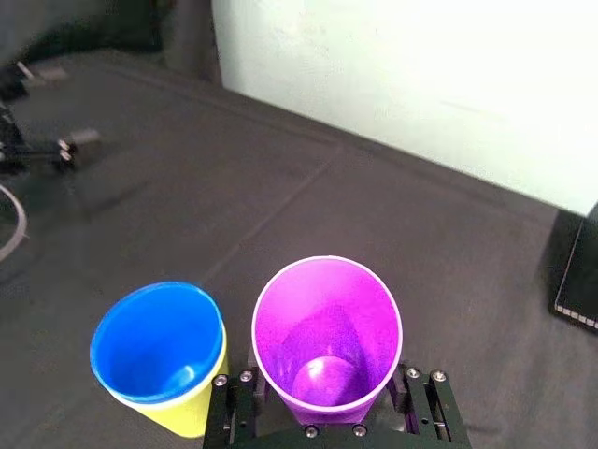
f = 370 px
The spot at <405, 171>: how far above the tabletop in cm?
Its height is 0.0 centimeters.
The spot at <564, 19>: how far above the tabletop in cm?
It's 10.7 centimeters up.
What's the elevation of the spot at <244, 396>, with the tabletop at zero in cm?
Its height is 12.8 centimeters.
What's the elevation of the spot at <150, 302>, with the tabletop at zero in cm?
It's 8.6 centimeters up.
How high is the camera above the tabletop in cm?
The camera is at 26.4 centimeters.
